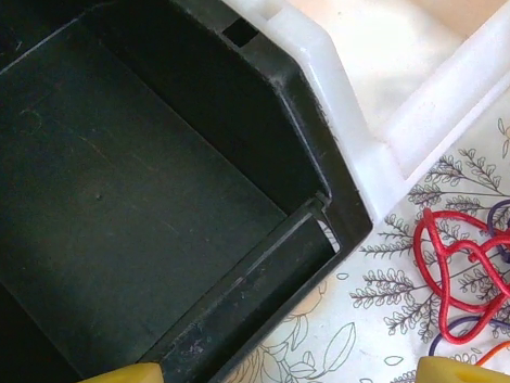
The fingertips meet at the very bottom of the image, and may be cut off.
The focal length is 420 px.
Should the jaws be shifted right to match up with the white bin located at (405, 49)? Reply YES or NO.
YES
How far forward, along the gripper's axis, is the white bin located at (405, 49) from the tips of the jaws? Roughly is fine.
That'd be 14 cm.
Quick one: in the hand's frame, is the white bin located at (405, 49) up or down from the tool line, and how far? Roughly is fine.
Shift 6 cm up.
